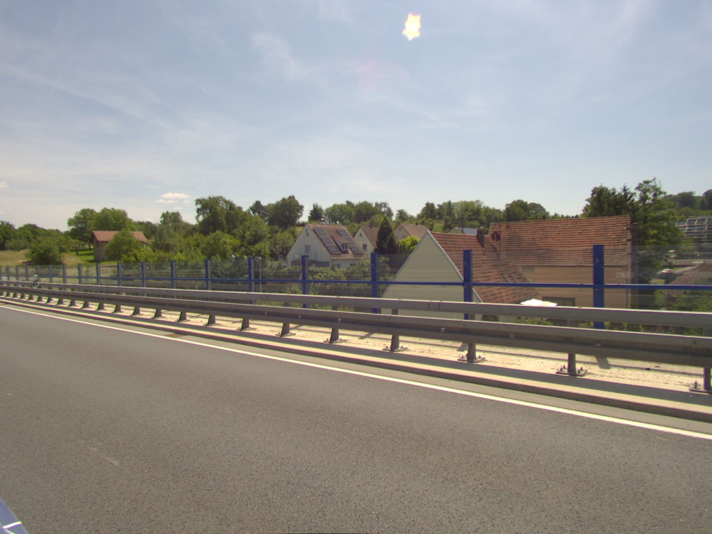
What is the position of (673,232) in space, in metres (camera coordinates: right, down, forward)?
(48.78, -5.22, 71.72)

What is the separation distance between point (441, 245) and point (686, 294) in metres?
19.8

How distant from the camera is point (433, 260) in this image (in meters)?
34.2

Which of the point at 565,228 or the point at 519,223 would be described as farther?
the point at 519,223

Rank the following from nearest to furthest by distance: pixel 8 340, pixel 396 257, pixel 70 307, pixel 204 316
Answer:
pixel 8 340
pixel 204 316
pixel 70 307
pixel 396 257

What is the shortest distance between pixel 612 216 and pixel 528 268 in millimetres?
10539

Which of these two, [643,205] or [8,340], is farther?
[643,205]

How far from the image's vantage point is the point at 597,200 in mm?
62890

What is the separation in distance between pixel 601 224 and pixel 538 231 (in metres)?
6.57

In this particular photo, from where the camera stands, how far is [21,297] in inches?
807

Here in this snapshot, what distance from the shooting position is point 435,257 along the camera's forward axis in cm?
3415

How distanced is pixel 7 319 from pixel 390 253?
2173 inches

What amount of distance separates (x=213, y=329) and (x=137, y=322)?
307cm

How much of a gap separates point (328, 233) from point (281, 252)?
8429 millimetres

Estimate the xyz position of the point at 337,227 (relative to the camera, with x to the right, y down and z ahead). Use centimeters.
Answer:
(-313, -617, 7185)

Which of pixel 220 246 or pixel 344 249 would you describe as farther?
pixel 344 249

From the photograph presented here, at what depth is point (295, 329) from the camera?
9.42 metres

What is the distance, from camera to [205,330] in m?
9.73

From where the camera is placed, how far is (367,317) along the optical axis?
292 inches

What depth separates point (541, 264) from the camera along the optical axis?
52722mm

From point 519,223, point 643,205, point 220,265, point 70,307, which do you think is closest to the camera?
point 70,307

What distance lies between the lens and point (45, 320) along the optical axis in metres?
12.9

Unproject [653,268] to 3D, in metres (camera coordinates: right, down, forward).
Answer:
(38.34, 0.22, 60.00)
